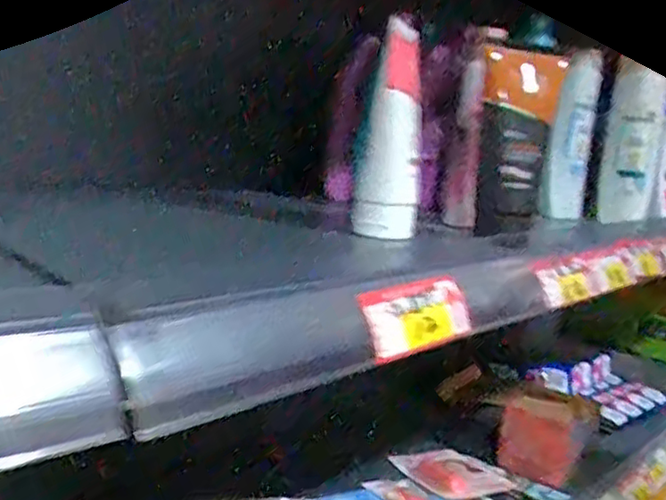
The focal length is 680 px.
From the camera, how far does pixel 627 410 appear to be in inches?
38.63

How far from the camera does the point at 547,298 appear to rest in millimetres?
520

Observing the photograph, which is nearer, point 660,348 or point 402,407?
point 402,407

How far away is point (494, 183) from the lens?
0.53 meters

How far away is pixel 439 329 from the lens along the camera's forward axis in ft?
1.30

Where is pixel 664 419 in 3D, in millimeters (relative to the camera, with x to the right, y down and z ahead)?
(479, 244, 985)

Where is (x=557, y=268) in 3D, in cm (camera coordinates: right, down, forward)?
(17.2, 1.4, 52.1)

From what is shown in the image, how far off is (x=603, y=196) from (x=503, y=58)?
12.98 inches

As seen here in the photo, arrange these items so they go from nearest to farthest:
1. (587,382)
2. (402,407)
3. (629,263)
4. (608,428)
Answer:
1. (629,263)
2. (402,407)
3. (608,428)
4. (587,382)

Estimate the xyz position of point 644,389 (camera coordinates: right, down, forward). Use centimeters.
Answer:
(47.5, 21.3, 104.2)

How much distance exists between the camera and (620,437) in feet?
2.96

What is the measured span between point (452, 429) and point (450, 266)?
11.31 inches

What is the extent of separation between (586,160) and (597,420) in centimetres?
36.4

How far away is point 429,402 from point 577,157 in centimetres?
33.1

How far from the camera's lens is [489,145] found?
52.6 centimetres

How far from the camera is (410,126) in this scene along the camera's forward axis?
49.1 cm

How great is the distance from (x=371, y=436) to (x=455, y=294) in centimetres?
44.3

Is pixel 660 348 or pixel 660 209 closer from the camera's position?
pixel 660 209

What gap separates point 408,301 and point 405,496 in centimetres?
39.3

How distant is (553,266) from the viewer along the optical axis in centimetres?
51.7

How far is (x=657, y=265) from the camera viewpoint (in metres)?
0.69

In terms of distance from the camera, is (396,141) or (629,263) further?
(629,263)

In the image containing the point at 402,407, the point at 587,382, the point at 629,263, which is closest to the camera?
the point at 629,263
